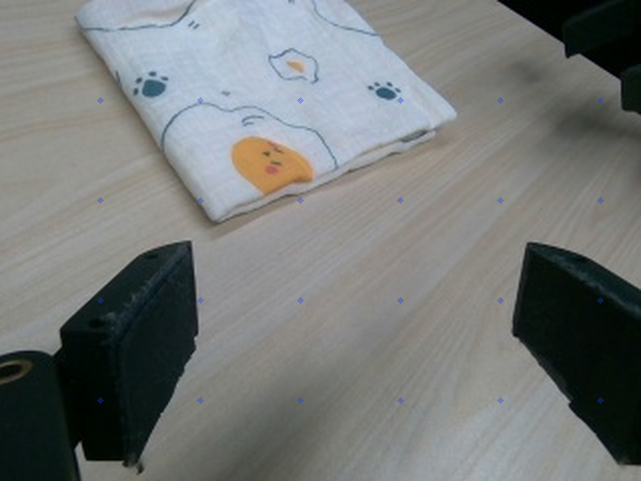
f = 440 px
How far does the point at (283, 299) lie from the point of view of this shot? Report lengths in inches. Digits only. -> 6.5
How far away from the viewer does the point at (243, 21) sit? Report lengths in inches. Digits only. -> 9.2
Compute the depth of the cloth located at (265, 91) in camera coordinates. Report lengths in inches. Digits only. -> 8.4
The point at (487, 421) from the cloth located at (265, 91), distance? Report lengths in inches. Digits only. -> 6.9
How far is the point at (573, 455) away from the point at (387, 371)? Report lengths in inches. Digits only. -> 2.9
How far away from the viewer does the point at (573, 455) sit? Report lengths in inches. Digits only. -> 6.2
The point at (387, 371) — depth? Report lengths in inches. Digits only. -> 6.2
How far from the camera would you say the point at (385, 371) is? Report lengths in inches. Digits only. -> 6.2
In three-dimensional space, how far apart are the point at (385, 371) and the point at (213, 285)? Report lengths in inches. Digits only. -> 2.8
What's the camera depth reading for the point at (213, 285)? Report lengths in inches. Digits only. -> 6.3
